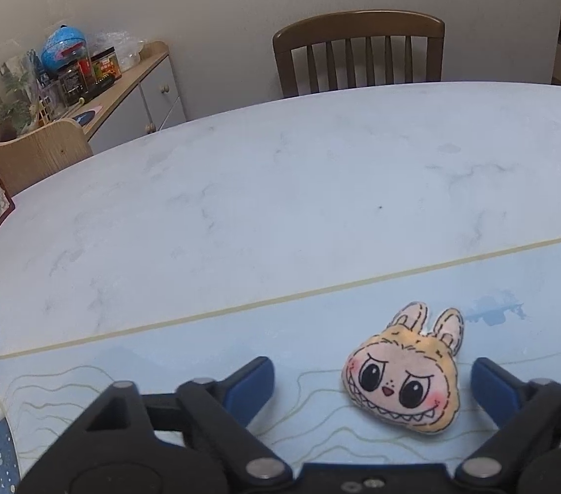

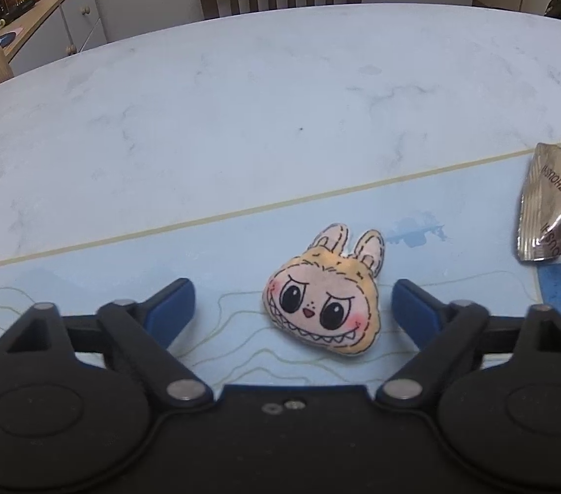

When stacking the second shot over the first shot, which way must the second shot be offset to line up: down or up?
down
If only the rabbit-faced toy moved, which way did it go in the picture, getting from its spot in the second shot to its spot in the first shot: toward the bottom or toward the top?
toward the bottom
